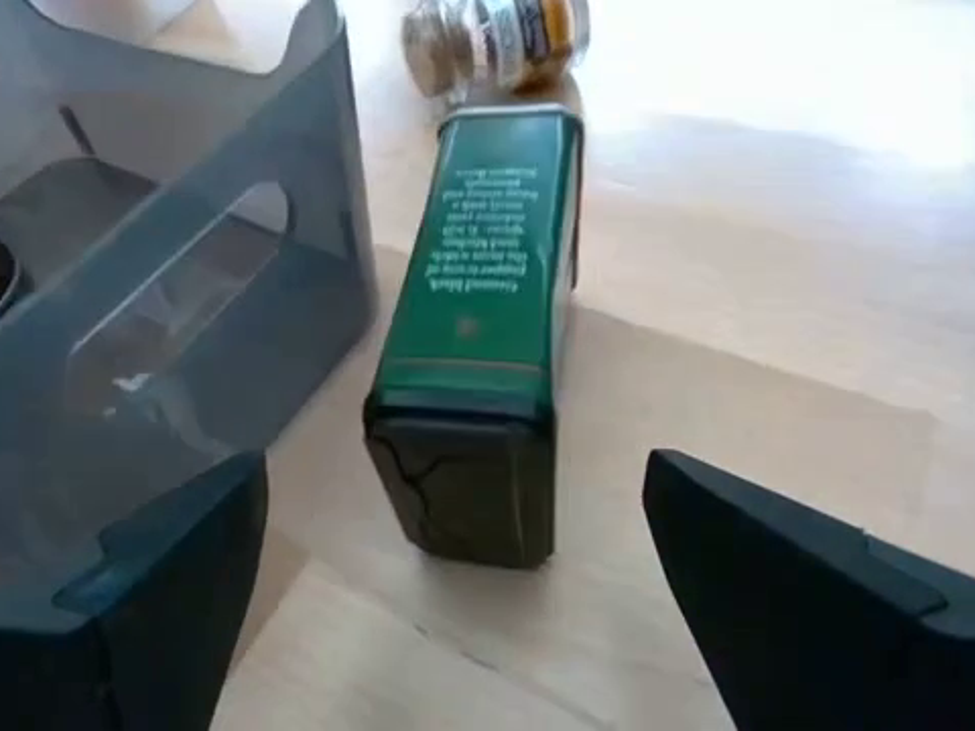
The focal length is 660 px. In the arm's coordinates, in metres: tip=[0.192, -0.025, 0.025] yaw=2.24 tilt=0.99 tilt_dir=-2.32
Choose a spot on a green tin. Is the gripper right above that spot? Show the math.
Green tin: pixel (480, 354)
Going straight down, the gripper lands at: (468, 477)
Error right in the picture ≈ 0.005 m
Error up in the picture ≈ 0.015 m
Picture right, in the arm's axes = (cos(yaw), sin(yaw)) = (cos(2.24), sin(2.24)) = (-0.620, 0.784)
Picture up, in the arm's axes = (-sin(yaw), cos(yaw)) = (-0.784, -0.620)
Move = error right * picture right + error up * picture up = 0.005 * (-0.620, 0.784) + 0.015 * (-0.784, -0.620) = (-0.015, -0.005) m
Target = tip + move = (0.192, -0.025) + (-0.015, -0.005) = (0.177, -0.030) m
Distance to move = sqrt((-0.015)^2 + (-0.005)^2) = 0.016 m
Lined up (within 0.02 m)? 0.016 < 0.02, so yes
